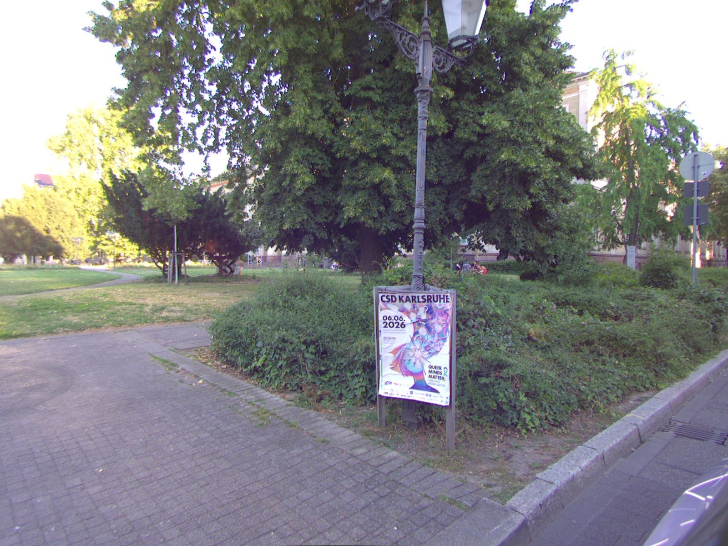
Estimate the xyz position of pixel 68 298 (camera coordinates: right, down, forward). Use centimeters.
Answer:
(-807, 68, 1188)

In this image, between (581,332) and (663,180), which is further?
(663,180)

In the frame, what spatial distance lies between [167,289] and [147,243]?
6.14 m

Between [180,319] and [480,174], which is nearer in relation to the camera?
[180,319]

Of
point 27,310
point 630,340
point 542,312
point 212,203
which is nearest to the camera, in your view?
point 630,340

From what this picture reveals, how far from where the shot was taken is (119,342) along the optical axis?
7.24 metres

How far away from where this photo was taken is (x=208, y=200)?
20528 mm

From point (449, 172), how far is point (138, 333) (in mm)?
8040

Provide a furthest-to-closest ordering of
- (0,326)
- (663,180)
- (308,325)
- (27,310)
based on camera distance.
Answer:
1. (663,180)
2. (27,310)
3. (0,326)
4. (308,325)

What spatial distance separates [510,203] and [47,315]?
10.1 metres

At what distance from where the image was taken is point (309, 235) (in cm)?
1202

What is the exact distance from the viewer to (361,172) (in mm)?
11007

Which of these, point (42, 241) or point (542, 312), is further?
point (42, 241)

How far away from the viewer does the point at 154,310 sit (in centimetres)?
1014

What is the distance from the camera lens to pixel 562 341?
20.4 feet

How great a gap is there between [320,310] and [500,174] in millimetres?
6280

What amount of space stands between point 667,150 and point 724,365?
31.5 metres

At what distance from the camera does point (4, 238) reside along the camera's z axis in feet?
230

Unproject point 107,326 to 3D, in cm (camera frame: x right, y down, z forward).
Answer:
(-491, 99, 837)

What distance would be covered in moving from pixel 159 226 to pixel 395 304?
59.3ft

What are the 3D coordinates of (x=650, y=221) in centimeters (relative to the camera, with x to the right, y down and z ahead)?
(2107, -363, 3466)

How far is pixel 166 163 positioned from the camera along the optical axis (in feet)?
42.1

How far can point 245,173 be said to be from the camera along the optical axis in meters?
14.4
